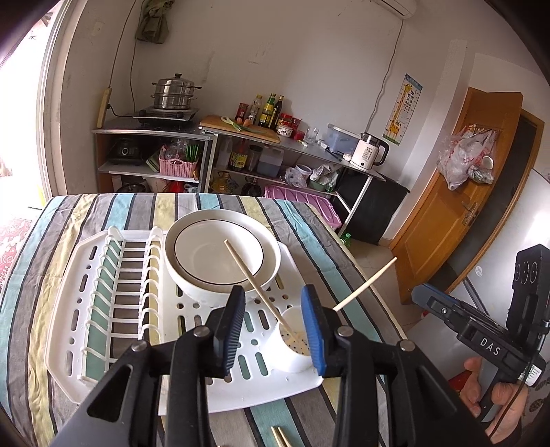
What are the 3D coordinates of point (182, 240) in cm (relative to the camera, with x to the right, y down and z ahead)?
(-11.8, 0.5, 26.3)

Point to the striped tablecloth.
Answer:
[41, 275]

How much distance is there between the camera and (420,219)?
162.8 cm

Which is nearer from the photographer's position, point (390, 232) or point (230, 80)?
point (230, 80)

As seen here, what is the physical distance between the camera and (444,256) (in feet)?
3.662

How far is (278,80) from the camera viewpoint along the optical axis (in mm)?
1174

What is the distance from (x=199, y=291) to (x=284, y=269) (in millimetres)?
182

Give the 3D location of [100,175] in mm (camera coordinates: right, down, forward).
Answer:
(-1065, -381, 951)

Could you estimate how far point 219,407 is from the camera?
6.50 inches

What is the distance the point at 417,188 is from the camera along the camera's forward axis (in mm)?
1637

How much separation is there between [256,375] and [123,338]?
171 millimetres

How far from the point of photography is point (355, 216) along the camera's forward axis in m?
1.795

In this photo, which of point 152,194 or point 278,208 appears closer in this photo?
point 152,194

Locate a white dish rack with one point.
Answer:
(86, 330)

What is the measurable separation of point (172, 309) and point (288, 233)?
30.0 centimetres

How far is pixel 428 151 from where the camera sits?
1.430 m

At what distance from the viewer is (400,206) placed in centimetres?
177.1

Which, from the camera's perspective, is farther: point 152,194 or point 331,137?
point 331,137

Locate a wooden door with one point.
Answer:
(457,206)

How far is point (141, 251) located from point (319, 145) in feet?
4.680
